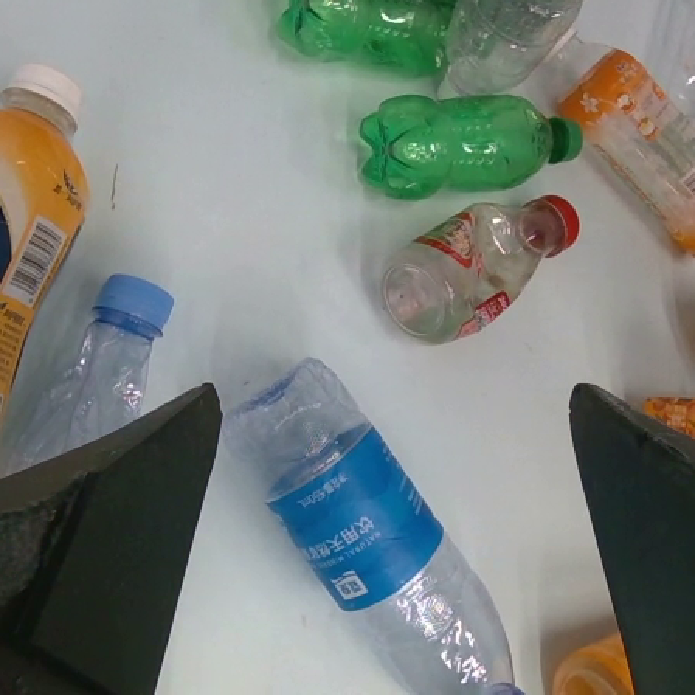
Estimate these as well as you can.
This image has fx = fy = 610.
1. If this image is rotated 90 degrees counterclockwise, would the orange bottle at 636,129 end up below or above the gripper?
above
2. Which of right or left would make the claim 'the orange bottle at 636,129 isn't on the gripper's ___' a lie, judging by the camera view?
right
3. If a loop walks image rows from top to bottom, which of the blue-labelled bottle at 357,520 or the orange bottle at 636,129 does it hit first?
the orange bottle
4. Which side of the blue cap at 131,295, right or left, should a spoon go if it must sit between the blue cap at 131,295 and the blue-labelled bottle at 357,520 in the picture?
right
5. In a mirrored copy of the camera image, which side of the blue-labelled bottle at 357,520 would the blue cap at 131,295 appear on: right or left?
right
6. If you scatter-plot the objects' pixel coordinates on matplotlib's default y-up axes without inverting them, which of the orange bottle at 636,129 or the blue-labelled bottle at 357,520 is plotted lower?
the orange bottle
